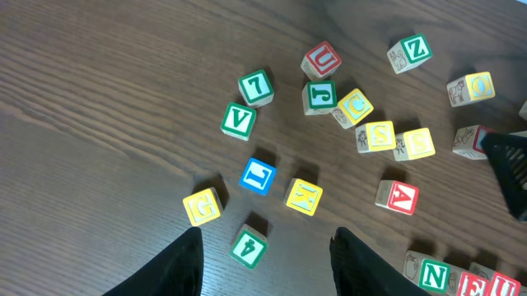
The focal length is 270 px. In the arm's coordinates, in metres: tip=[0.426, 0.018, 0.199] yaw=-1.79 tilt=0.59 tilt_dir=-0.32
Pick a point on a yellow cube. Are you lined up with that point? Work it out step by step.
Yellow cube: at (202, 204)
Where the gripper would land: (250, 201)
Offset right in the image ≈ -0.049 m
Offset up in the image ≈ -0.002 m
Image right, in the arm's axes = (cos(yaw), sin(yaw)) = (cos(-1.79), sin(-1.79)) = (-0.217, -0.976)
Image up, in the arm's axes = (-sin(yaw), cos(yaw)) = (0.976, -0.217)
Move = offset right * image right + offset up * image up = -0.049 * (-0.217, -0.976) + (-0.002) * (0.976, -0.217) = (0.009, 0.048) m
New position = tip + move = (0.426, 0.018) + (0.009, 0.048) = (0.435, 0.066) m
Length of the move = sqrt(0.009^2 + 0.048^2) = 0.049 m
Lined up (within 0.02 m)? 0.049 >= 0.02, so no
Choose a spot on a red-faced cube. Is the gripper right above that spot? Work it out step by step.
Red-faced cube: at (398, 194)
Where the gripper would land: (250, 201)
Offset right in the image ≈ 0.152 m
Offset up in the image ≈ 0.010 m
Image right, in the arm's axes = (cos(yaw), sin(yaw)) = (cos(-1.79), sin(-1.79)) = (-0.217, -0.976)
Image up, in the arm's axes = (-sin(yaw), cos(yaw)) = (0.976, -0.217)
Move = offset right * image right + offset up * image up = 0.152 * (-0.217, -0.976) + 0.010 * (0.976, -0.217) = (-0.023, -0.151) m
New position = tip + move = (0.426, 0.018) + (-0.023, -0.151) = (0.403, -0.133) m
Length of the move = sqrt((-0.023)^2 + (-0.151)^2) = 0.153 m
Lined up (within 0.02 m)? 0.153 >= 0.02, so no
